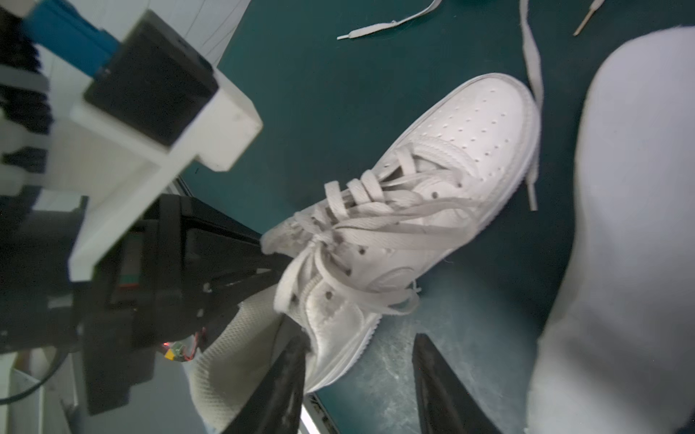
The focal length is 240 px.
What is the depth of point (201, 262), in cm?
11.8
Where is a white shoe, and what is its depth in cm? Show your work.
Position in the image: (365, 241)
Edge pixels: (289, 316), (538, 112)
Size in pixels = √((538 − 289)² + (316 − 112)²) = 322 px
Real size ≈ 18.9 cm
Distance = focal length × real size / size in pixels = 240 × 18.9 / 322 = 14.1 cm
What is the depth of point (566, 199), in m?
0.173
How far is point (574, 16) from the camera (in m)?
0.192
